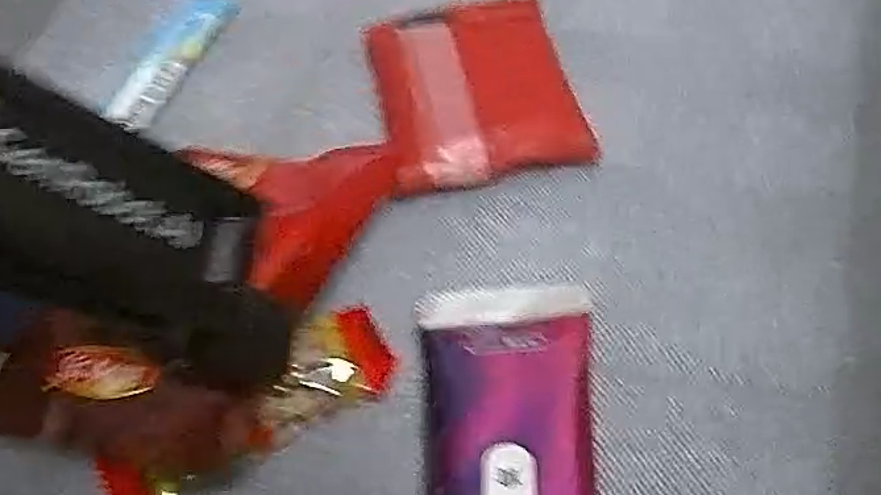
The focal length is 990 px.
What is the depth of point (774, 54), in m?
0.286
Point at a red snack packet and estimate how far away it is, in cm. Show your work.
Pixel: (478, 104)
Edges: (382, 111), (564, 74)
Apparent size = sqrt((564 - 382)^2 + (111 - 74)^2) = 186 px
Actual size: about 5.3 cm
Depth = focal length * actual size / apparent size = 990 * 5.3 / 186 = 28.2 cm
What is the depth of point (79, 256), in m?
0.113
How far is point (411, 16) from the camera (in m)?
0.298
